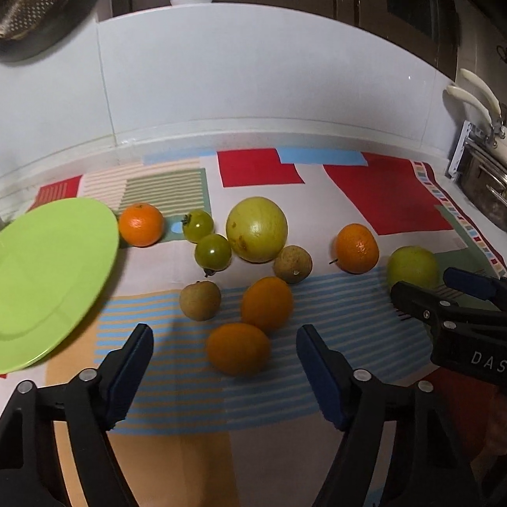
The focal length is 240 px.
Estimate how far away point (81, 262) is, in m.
0.187
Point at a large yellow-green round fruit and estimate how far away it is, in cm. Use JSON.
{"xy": [256, 227], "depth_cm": 16.6}
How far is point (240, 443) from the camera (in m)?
0.106
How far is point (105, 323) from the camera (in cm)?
15.7
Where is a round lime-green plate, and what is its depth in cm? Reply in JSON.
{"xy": [39, 275], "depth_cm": 18.3}
